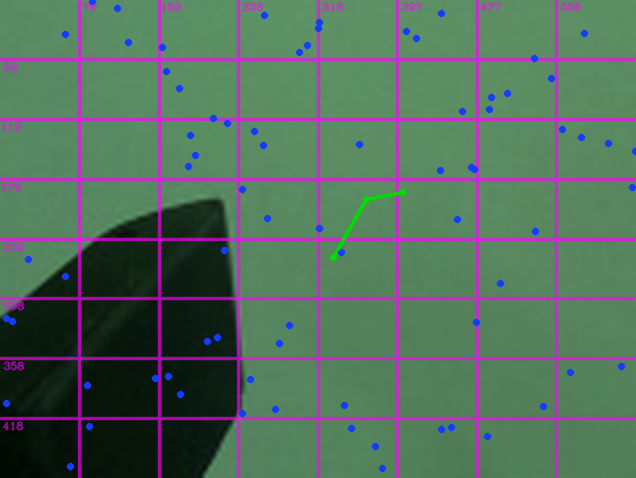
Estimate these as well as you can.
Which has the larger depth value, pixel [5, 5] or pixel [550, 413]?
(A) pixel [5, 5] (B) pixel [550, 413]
A
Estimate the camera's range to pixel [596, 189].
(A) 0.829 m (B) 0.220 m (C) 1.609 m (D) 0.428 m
B
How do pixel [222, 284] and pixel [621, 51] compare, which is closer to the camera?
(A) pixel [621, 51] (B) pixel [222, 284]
B
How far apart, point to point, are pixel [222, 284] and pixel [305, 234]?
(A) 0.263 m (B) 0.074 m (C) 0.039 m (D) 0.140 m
D
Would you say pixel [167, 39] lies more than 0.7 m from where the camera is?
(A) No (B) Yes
A
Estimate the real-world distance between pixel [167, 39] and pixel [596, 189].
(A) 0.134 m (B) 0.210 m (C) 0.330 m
A
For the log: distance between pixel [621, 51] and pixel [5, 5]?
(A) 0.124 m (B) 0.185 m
B
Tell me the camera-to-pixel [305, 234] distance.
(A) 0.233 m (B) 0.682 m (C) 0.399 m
A
